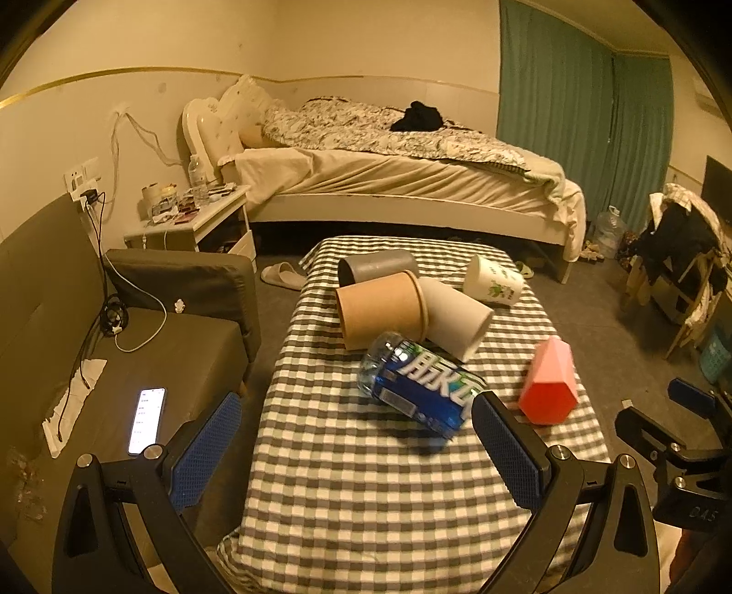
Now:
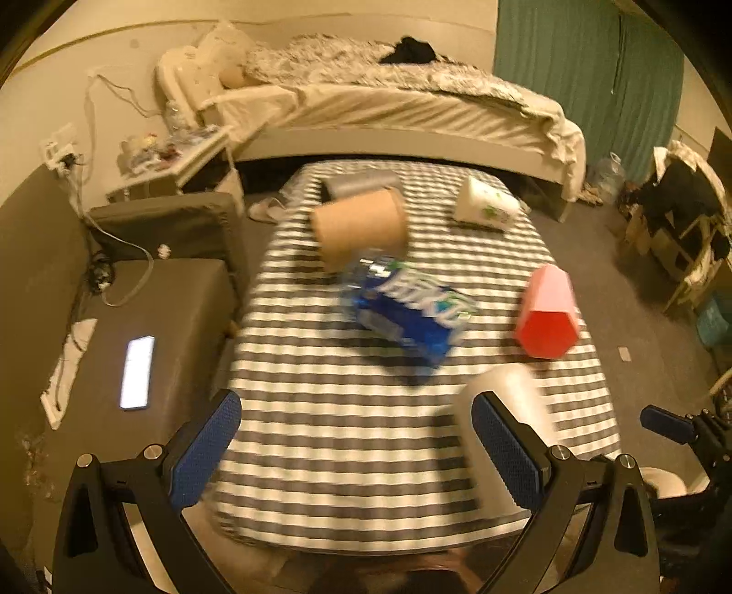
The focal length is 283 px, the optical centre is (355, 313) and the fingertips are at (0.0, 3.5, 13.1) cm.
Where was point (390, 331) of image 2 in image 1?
[406, 408]
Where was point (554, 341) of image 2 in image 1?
[555, 409]
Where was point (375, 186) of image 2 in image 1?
[393, 268]
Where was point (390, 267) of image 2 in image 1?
[407, 351]
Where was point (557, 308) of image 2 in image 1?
[558, 379]
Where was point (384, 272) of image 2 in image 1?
[402, 354]
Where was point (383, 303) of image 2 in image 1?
[400, 383]
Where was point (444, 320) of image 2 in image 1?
[456, 399]
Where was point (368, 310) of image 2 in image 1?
[386, 388]
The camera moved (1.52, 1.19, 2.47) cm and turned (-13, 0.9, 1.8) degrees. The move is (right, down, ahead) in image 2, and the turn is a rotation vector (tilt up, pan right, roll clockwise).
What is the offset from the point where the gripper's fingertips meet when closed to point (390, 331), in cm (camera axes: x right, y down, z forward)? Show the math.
Match in image 1: (406, 408)
Lens distortion: too large to triangulate
Depth by eye ≈ 21.9 cm
Right of the camera = (x − centre x) × depth / focal length = (390 − 355) × 21.9 / 283 = 2.7 cm
Down from the camera = (y − centre y) × depth / focal length = (331 − 313) × 21.9 / 283 = 1.4 cm
From the fingertips = (right, down, depth) − fingertips = (2.7, 1.4, 21.9) − (0.0, 3.5, 13.1) = (2.7, -2.1, 8.8) cm
Would the fingertips close on that exact spot? no
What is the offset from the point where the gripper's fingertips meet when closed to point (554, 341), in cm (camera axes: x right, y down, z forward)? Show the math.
Match in image 1: (555, 409)
Lens distortion: too large to triangulate
Depth by eye ≈ 21.3 cm
Right of the camera ≈ 18.5 cm
Down from the camera ≈ 2.6 cm
From the fingertips = (right, down, depth) − fingertips = (18.5, 2.6, 21.3) − (0.0, 3.5, 13.1) = (18.5, -0.9, 8.2) cm
Would the fingertips close on that exact spot? no
